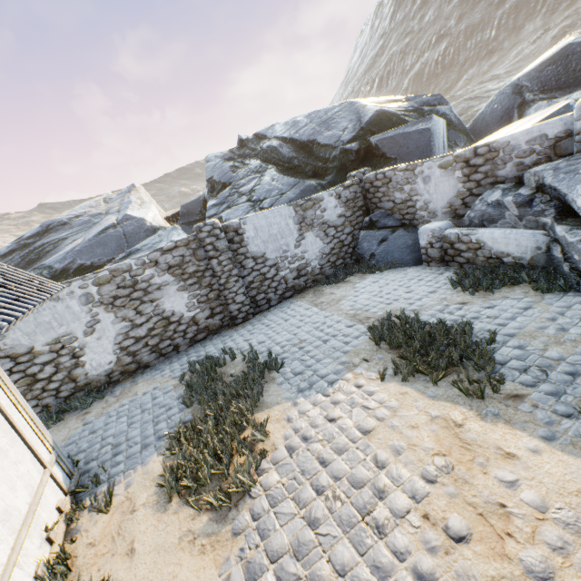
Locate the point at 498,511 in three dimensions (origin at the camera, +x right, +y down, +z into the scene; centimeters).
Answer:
(196, 207, 273)

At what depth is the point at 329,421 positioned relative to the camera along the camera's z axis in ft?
14.3

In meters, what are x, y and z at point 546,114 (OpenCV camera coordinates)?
(8.11, -5.57, 9.22)

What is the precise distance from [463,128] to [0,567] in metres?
19.9

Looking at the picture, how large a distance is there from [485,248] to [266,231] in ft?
19.7

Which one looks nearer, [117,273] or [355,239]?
[117,273]

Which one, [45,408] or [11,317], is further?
[45,408]

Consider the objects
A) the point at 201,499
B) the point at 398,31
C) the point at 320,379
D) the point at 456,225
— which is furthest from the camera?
the point at 398,31

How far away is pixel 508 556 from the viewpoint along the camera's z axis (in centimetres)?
242

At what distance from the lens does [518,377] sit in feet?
13.3

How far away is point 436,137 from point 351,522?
12682mm

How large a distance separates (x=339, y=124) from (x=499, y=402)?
551 inches

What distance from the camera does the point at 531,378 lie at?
13.1 feet

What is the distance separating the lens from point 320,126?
14.7 metres

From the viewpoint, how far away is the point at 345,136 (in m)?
13.2

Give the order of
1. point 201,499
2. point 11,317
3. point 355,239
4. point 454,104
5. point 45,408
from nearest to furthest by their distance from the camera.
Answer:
point 11,317
point 201,499
point 45,408
point 355,239
point 454,104

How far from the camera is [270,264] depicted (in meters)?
9.45

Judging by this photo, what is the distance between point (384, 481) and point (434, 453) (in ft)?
2.26

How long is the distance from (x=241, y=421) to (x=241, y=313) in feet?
14.8

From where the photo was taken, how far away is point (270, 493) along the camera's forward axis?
141 inches

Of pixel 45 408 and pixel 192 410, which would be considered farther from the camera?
pixel 45 408

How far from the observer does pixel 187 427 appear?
5.08 meters

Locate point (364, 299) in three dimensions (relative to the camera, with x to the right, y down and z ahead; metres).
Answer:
(2.05, 0.24, 8.04)
